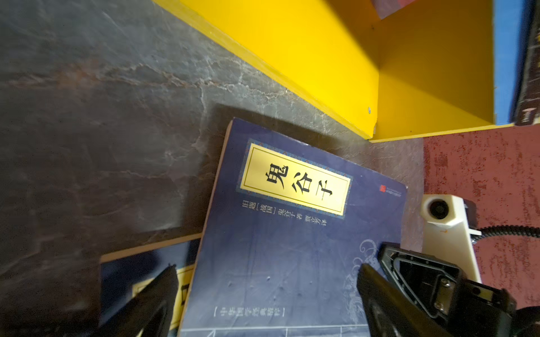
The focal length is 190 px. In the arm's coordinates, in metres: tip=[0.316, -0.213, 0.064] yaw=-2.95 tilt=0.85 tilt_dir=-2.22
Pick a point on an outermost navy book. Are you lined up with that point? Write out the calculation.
Outermost navy book: pixel (304, 213)
Where the gripper would land, going straight down: (235, 259)
Gap right in the picture ≈ 0.050 m
Gap up in the picture ≈ 0.022 m
Picture right, in the arm's axes = (cos(yaw), sin(yaw)) = (cos(-2.95), sin(-2.95)) = (-0.982, -0.190)
Picture up, in the arm's axes = (-sin(yaw), cos(yaw)) = (0.190, -0.982)
Move = gap right × picture right + gap up × picture up = 0.050 × (-0.982, -0.190) + 0.022 × (0.190, -0.982) = (-0.045, -0.031) m
Goal = tip + move = (0.316, -0.213) + (-0.045, -0.031) = (0.271, -0.244) m
Distance to move = √((-0.045)² + (-0.031)²) = 0.055 m
Lined up (within 0.02 m)? 0.055 ≥ 0.02, so no
